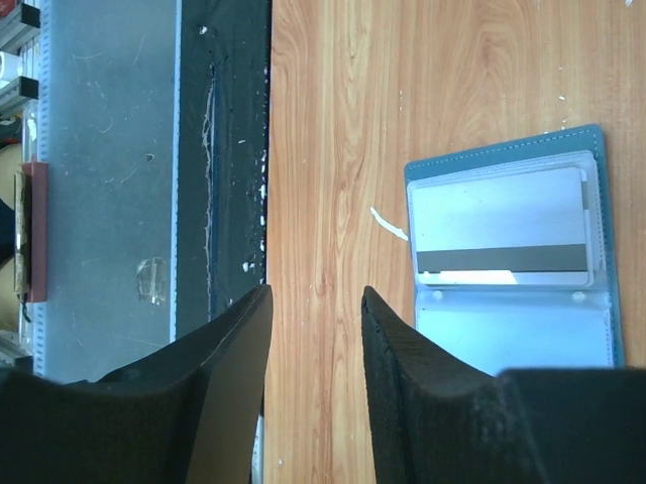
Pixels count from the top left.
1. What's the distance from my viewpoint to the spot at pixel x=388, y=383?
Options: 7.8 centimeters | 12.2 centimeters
7.8 centimeters
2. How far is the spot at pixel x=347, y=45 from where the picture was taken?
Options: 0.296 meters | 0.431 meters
0.296 meters
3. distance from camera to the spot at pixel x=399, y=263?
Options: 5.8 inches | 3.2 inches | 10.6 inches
10.6 inches
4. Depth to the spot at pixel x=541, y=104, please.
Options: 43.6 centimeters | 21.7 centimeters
21.7 centimeters
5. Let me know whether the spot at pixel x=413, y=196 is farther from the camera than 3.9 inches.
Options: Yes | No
Yes
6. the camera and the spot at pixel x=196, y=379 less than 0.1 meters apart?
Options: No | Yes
Yes
